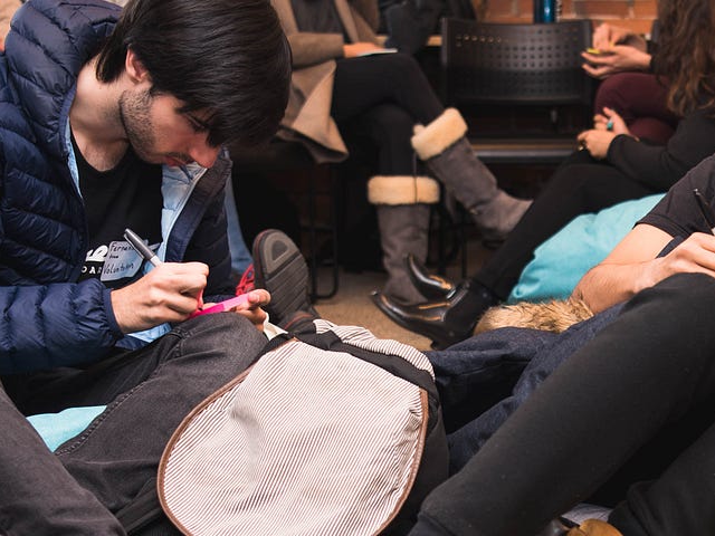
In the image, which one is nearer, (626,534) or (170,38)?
(626,534)

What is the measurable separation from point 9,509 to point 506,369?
59cm

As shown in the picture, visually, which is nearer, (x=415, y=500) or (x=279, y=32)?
(x=415, y=500)

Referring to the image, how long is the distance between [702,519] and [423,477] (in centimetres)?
30

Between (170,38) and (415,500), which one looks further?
(170,38)

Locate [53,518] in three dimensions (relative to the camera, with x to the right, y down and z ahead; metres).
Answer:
(-0.28, 0.24, 1.24)

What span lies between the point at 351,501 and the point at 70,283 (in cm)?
61

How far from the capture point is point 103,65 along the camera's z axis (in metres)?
1.66

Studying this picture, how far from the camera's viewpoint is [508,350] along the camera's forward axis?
59.5 inches

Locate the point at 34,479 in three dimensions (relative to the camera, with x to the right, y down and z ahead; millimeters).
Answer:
(-306, 204, 1260)

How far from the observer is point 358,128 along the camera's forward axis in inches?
136

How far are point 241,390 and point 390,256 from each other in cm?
203

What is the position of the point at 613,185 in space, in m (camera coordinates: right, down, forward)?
(0.62, -0.20, 2.93)

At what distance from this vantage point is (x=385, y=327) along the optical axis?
3.20 m

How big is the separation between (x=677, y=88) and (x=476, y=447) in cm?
163

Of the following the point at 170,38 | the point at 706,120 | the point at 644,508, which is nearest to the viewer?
the point at 644,508

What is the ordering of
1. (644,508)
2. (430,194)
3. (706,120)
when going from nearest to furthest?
(644,508)
(706,120)
(430,194)

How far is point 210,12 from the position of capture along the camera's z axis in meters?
1.54

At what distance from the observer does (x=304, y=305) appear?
6.67 ft

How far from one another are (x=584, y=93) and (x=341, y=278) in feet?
3.15

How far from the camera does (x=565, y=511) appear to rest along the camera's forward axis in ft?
4.09

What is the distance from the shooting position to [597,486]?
1.22 metres

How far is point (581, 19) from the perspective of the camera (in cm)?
368
